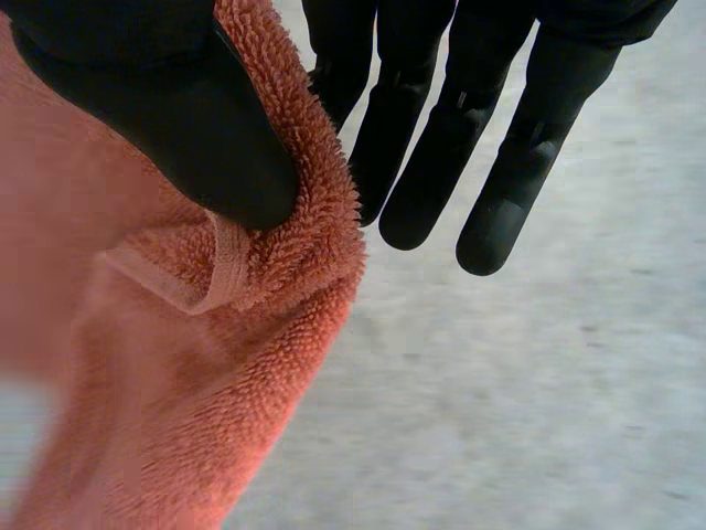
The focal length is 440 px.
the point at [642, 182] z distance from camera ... 67.4 cm
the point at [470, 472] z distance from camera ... 56.0 cm
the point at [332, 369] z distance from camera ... 56.5 cm
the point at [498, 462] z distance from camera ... 56.7 cm
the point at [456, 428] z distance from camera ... 56.9 cm
